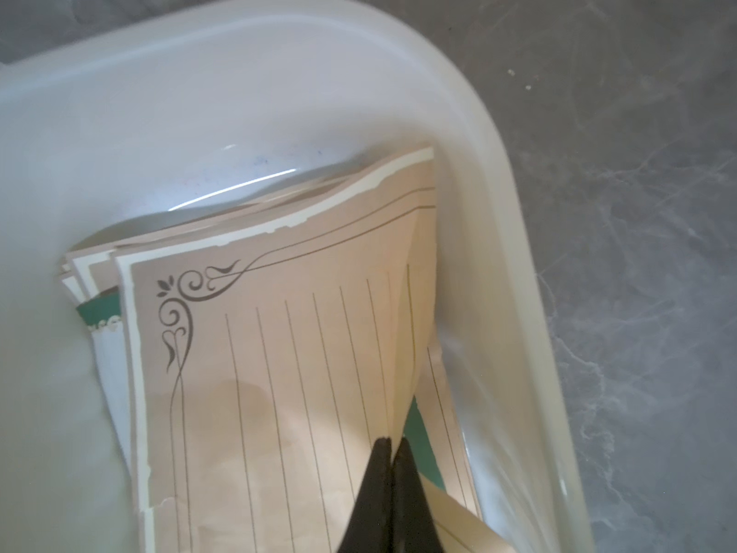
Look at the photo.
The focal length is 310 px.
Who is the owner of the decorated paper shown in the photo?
The photo does not indicate who owns the paper.
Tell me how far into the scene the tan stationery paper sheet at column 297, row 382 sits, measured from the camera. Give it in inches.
5.1 in.
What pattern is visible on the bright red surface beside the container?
The surface is grey, not red, with pale veining.
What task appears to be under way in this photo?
The gripper appears to be handling a sheet of paper in a white container.
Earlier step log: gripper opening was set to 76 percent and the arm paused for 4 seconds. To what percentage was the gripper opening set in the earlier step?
The gripper opening was set to 76 percent.
